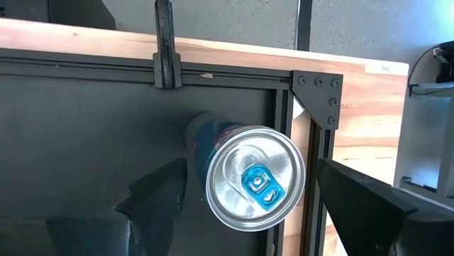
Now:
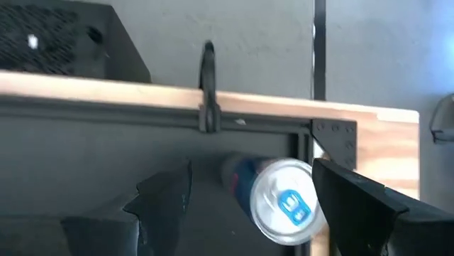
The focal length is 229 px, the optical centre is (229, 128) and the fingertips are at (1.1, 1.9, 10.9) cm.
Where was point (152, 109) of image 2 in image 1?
[90, 61]
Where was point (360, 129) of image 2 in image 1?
[345, 84]
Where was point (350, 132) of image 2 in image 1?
[335, 87]
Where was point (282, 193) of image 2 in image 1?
[248, 171]
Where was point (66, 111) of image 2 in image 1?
out of view
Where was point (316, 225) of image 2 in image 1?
[291, 204]
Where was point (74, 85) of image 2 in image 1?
out of view
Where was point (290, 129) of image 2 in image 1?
[266, 84]
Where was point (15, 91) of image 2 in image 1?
out of view
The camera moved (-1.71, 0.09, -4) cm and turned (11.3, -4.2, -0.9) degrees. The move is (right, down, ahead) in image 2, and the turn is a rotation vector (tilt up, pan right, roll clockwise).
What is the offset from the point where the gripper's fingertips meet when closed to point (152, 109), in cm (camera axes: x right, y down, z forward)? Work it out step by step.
In image 1: (90, 61)
Lens distortion: small
Corrected for the turn = (90, 61) rotated by (-11.3, 4.2, 0.9) degrees = (117, 108)
Shift in x = 117 - 152 = -35 px
Pixels from centre = 117 - 229 = -112 px
Depth = (focal length · move right - pixels from centre · move ahead) / shift = (229 · (-1.71) - (-112) · (-4)) / (-35) = (-391.59 - 448) / (-35) = -839.59 / (-35) = 24.0 cm
Right of the camera = (x - centre x) · depth / focal length = (152 - 229) · 24.0 / 229 = -8.1 cm
Down from the camera = (y - centre y) · depth / focal length = (109 - 128) · 24.0 / 229 = -2.0 cm
Offset = (right, down, depth) - fingertips = (-8.1, -2.0, 24.0) - (1.1, 1.9, 10.9) = (-9.2, -3.9, 13.1) cm
If I closed now, would that point be between the fingertips? no
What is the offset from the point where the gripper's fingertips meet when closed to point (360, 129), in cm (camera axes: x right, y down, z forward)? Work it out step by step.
In image 1: (345, 84)
Lens distortion: small
Corrected for the turn = (345, 84) rotated by (-11.3, 4.2, 0.9) degrees = (365, 131)
Shift in x = 365 - 360 = 5 px, too small to triangulate
Estimated depth ≈ 30.3 cm
Right of the camera = (x - centre x) · depth / focal length = (360 - 229) · 30.3 / 229 = 17.3 cm
Down from the camera = (y - centre y) · depth / focal length = (129 - 128) · 30.3 / 229 = 0.1 cm
Offset = (right, down, depth) - fingertips = (17.3, 0.1, 30.3) - (1.1, 1.9, 10.9) = (16.2, -1.8, 19.4) cm
If I closed now, would that point be between the fingertips? no
